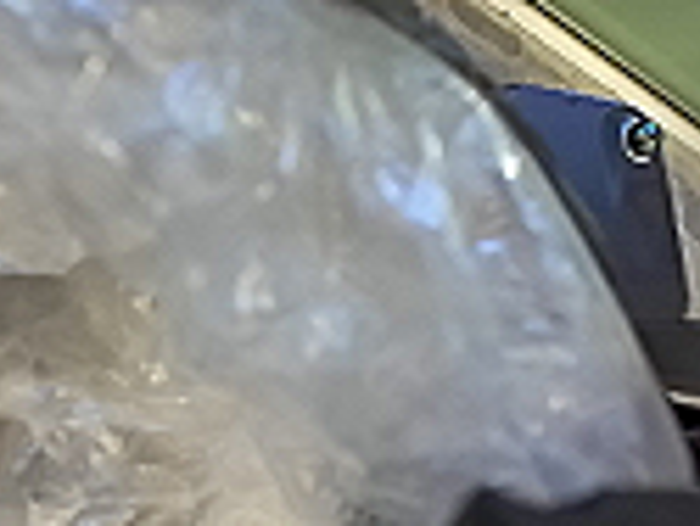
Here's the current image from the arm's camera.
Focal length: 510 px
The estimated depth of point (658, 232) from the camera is 25 in.
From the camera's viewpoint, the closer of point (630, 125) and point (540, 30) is point (630, 125).
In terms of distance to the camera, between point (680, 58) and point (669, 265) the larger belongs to point (680, 58).
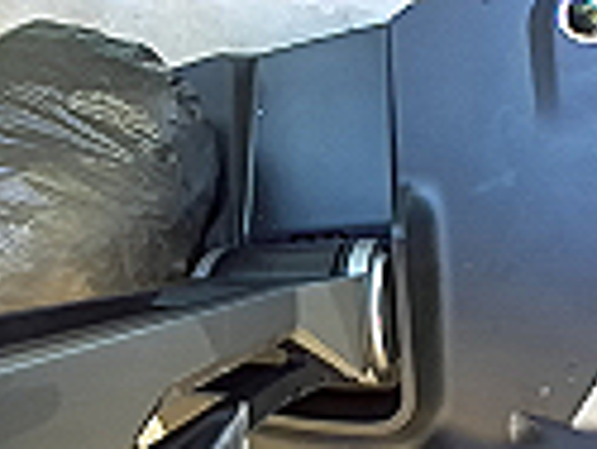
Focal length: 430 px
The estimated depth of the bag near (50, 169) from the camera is 12 in.
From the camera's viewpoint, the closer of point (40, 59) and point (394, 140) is point (40, 59).
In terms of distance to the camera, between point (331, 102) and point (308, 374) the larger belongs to point (331, 102).
